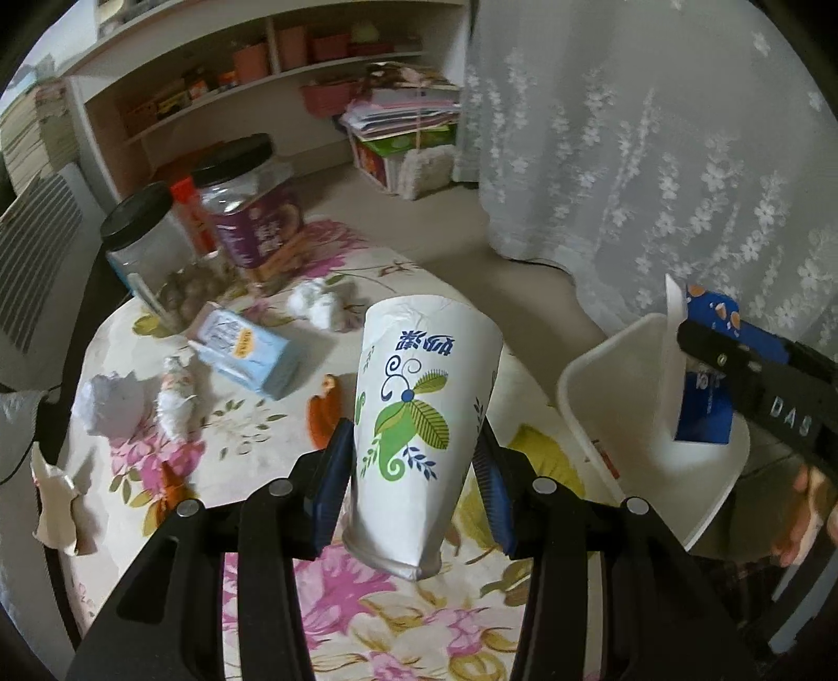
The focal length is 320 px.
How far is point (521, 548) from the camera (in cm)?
6.2
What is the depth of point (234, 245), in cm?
28.6
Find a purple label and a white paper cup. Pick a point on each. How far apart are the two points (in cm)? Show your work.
Purple label: pixel (257, 230), depth ≈ 28.6 cm
White paper cup: pixel (429, 353), depth ≈ 9.1 cm
Offset in the image plane ≈ 20.2 cm
Depth offset = 28.6 - 9.1 = 19.5 cm
Distance = √(offset in the image plane² + depth offset²) = √(20.2² + 19.5²) = 28.1 cm
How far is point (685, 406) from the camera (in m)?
0.127
